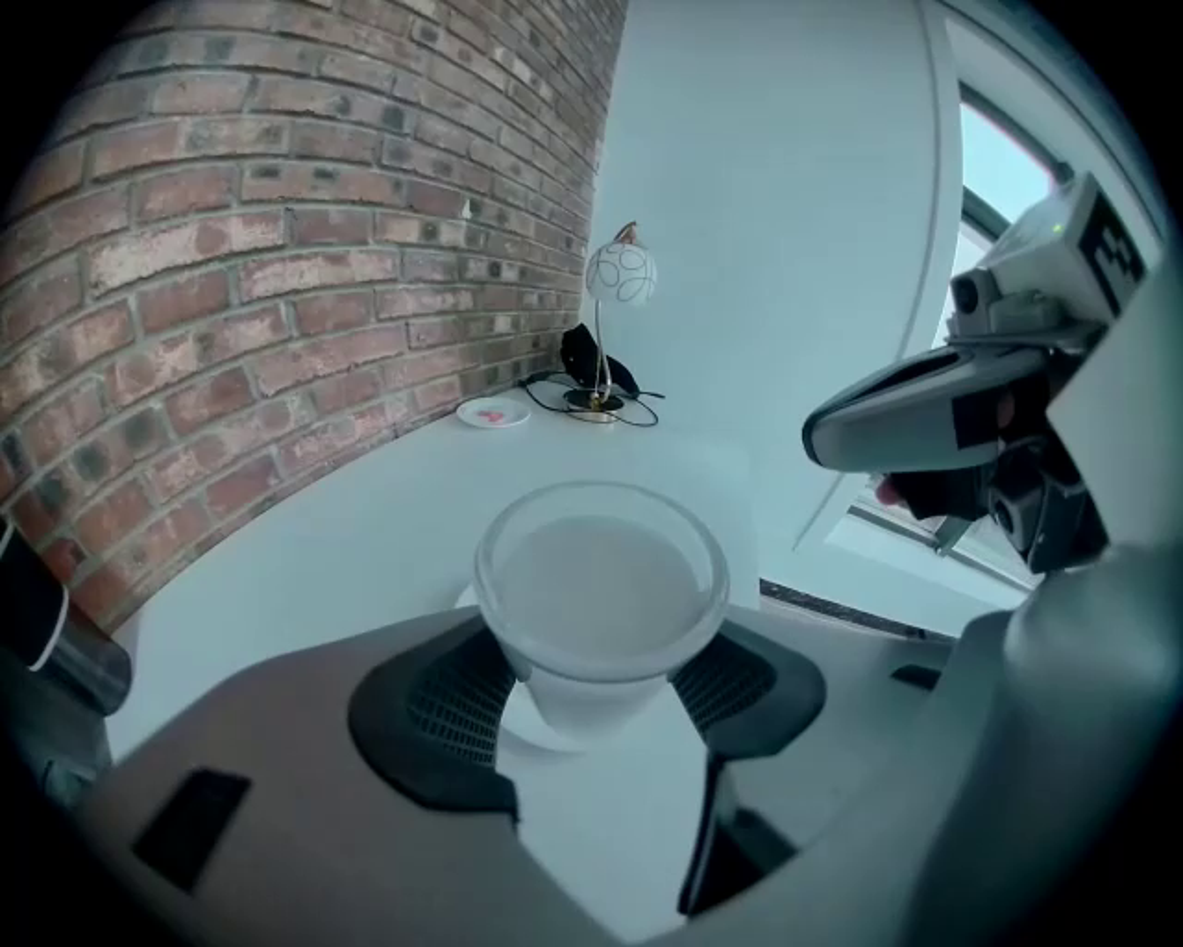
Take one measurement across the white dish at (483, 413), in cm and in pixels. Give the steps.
Real size ≈ 14.8 cm
Edges: (457, 413), (529, 413)
Apparent size = 529 − 457 = 72 px
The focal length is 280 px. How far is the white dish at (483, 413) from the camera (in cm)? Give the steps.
Depth = focal length × real size / apparent size = 280 × 14.8 / 72 = 57.6 cm
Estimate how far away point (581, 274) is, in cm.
79.6
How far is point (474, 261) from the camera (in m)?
0.435
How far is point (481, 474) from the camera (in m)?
0.395
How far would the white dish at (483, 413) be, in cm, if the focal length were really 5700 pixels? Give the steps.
Depth = focal length × real size / apparent size = 5700 × 14.8 / 72 = 1171.7 cm
